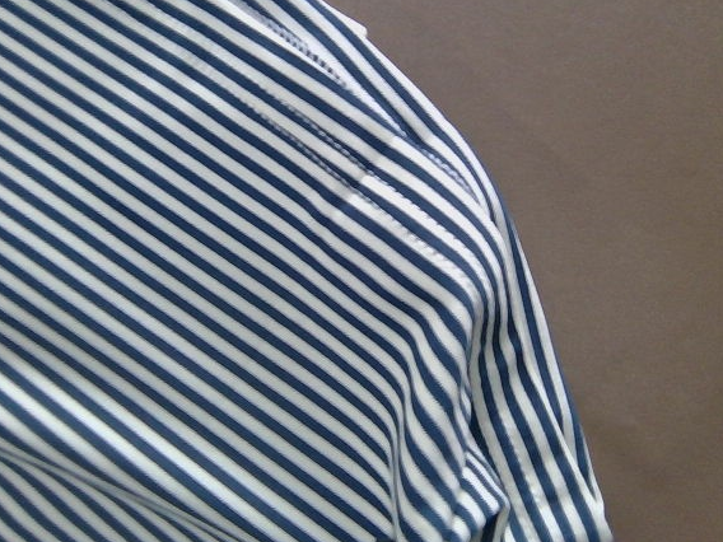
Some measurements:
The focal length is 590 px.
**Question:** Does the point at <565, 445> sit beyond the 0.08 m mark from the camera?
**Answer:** Yes

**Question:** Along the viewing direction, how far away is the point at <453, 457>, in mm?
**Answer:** 173 mm

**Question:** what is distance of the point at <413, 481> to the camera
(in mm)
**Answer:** 172 mm

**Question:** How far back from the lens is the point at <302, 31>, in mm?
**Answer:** 184 mm

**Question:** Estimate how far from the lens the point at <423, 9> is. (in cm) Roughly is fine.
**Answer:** 18 cm

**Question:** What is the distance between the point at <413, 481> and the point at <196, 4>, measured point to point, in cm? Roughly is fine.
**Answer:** 16 cm

